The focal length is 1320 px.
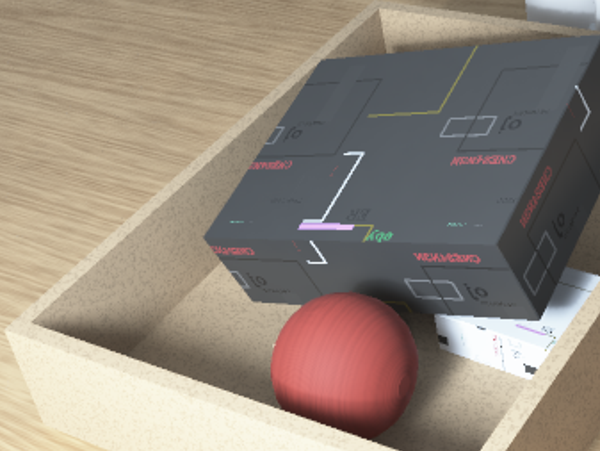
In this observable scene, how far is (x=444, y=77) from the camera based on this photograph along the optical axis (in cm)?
80.0

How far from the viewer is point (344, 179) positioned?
2.549ft

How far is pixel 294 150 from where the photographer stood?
826mm

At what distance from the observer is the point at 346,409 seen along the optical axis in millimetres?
678

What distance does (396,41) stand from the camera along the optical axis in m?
0.988

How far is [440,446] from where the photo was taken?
2.330 ft

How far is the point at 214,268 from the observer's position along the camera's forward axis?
879mm

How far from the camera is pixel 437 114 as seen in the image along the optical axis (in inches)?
30.54

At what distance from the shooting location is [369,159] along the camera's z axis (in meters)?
0.778
